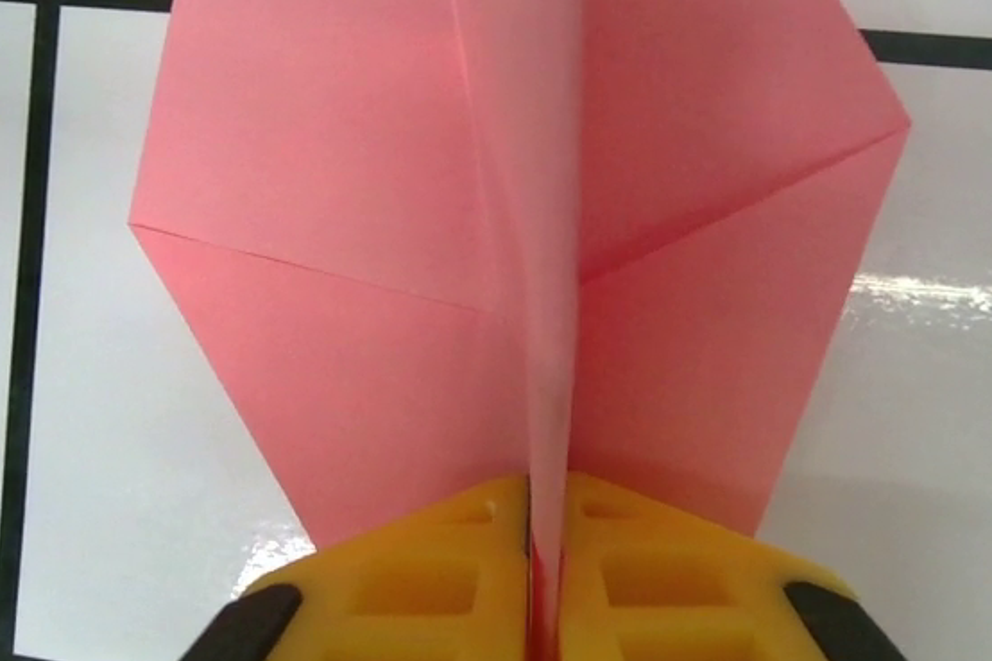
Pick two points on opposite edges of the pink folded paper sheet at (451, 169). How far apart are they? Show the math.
True size ≈ 9.8 cm
Opposite edges: (151, 130), (868, 225)
Size in pixels = √((868 − 151)² + (225 − 130)²) = 723 px
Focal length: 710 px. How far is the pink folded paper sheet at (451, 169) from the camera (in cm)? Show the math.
Depth = focal length × true size ÷ size in pixels = 710 × 9.8 ÷ 723 = 9.6 cm
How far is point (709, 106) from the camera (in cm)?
9.0
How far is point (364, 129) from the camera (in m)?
0.095
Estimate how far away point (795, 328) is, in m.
0.091
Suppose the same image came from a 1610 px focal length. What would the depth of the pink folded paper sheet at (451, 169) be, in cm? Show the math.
Depth = focal length × true size ÷ size in pixels = 1610 × 9.8 ÷ 723 = 21.8 cm
